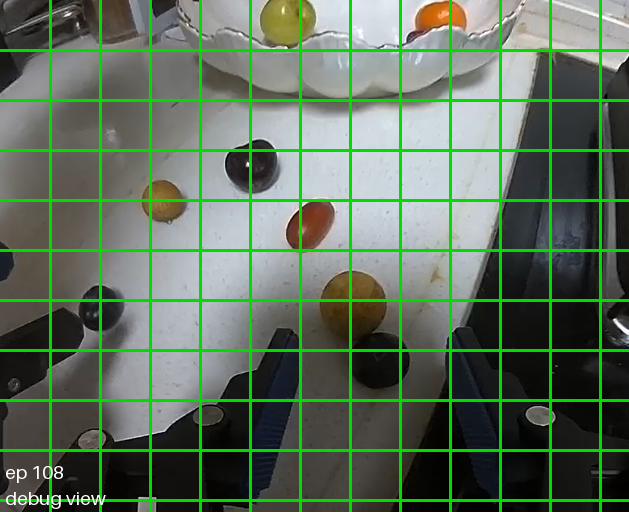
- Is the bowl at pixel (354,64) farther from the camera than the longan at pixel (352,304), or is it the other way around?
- The bowl
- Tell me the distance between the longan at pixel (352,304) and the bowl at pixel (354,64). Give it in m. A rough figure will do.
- Roughly 0.14 m
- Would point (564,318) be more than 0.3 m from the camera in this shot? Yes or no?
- No
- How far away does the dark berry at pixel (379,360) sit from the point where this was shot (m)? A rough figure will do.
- Roughly 0.14 m
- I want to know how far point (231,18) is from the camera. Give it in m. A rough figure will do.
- Roughly 0.33 m
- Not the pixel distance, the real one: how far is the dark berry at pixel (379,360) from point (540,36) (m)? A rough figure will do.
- Roughly 0.39 m
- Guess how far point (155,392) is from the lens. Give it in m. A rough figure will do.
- Roughly 0.16 m
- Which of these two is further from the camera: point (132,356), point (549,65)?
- Point (549,65)
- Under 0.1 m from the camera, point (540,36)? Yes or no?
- No
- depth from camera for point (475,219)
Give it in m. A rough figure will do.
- Roughly 0.19 m
